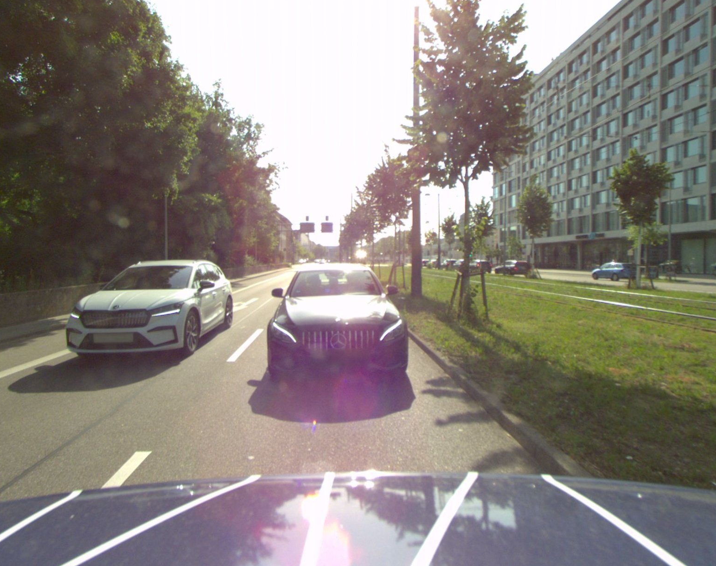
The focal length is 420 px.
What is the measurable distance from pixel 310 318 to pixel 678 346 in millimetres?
6386

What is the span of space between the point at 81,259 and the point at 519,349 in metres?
14.3

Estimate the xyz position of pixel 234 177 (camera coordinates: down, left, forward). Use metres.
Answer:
(-7.04, 8.27, 27.34)

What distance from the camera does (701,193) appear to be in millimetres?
41333

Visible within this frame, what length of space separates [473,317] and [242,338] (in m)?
4.98

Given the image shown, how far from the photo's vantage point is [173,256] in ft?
72.0

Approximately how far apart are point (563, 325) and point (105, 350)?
8.99m

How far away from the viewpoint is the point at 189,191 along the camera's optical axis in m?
25.5

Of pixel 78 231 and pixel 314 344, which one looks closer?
pixel 314 344

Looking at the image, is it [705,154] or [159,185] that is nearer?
[159,185]

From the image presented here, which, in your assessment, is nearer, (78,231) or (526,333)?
(526,333)

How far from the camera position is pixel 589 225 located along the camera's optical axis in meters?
58.6

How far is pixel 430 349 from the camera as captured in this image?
23.8ft

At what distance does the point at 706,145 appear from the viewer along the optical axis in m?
40.8

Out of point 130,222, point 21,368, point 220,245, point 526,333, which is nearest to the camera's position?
point 21,368

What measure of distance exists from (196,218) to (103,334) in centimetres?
1759

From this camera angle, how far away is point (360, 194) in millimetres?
28951

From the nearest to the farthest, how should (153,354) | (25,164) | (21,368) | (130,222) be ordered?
(153,354), (21,368), (25,164), (130,222)

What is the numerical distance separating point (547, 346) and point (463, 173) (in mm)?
3764

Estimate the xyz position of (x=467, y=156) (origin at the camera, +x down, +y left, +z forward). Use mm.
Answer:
(-2596, -2201, 8673)

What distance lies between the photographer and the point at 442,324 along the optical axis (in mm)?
9780

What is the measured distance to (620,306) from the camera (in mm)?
13610

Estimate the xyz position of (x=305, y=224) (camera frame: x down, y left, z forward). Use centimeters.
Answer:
(-900, 820, 6385)
